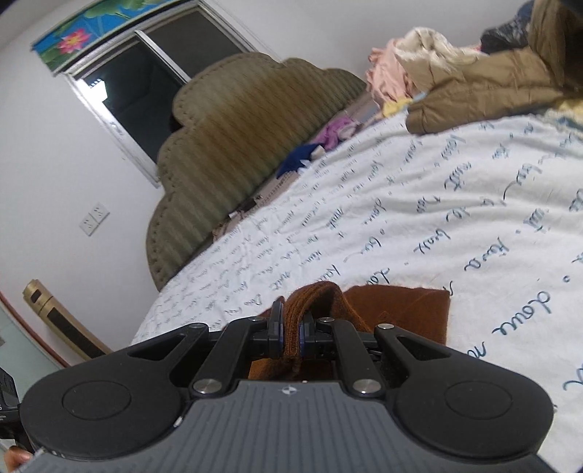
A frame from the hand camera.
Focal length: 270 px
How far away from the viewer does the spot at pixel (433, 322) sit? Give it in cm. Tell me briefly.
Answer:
The depth of the spot at pixel (433, 322) is 17.1 cm.
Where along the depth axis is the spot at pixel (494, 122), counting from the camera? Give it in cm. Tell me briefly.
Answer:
The spot at pixel (494, 122) lies at roughly 24.8 cm from the camera.
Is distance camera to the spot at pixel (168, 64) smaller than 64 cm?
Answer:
no
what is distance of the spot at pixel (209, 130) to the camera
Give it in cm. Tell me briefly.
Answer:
In this image, the depth of the spot at pixel (209, 130) is roughly 138.0 cm.
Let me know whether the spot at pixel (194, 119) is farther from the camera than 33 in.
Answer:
yes
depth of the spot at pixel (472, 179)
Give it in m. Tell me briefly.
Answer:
The estimated depth of the spot at pixel (472, 179) from the camera is 0.233 m.
